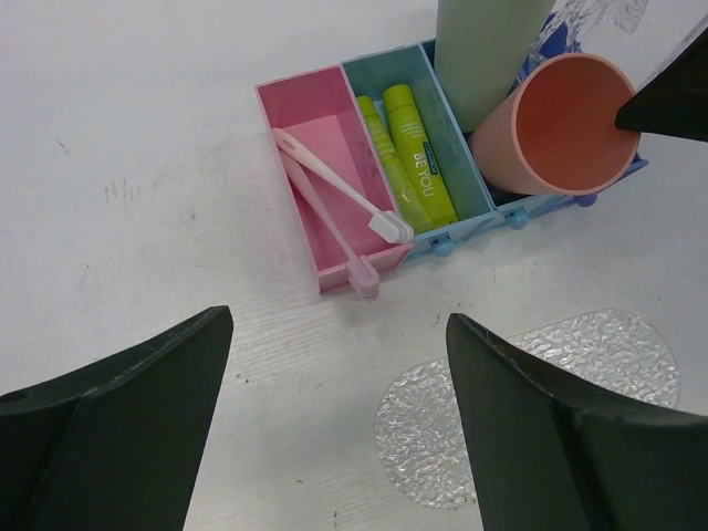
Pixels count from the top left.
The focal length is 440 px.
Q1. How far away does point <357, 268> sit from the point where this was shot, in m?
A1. around 0.301 m

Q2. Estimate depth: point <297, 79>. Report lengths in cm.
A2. around 35.1 cm

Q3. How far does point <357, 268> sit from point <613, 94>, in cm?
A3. around 20.2 cm

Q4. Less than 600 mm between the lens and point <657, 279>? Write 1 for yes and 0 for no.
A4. 1

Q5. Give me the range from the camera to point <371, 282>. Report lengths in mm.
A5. around 292 mm

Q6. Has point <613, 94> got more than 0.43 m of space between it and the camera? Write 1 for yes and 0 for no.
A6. 0

